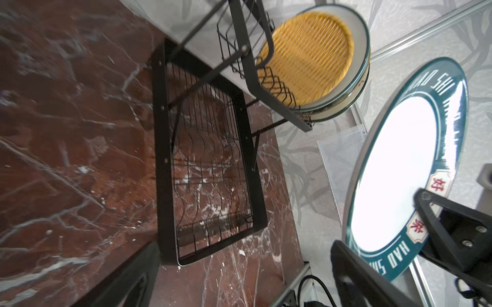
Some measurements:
Euclidean distance, fingertips → the plate located at x=399, y=165?
[1] 18.5 centimetres [2] 188.2 centimetres [3] 40.1 centimetres [4] 86.8 centimetres
=> 1
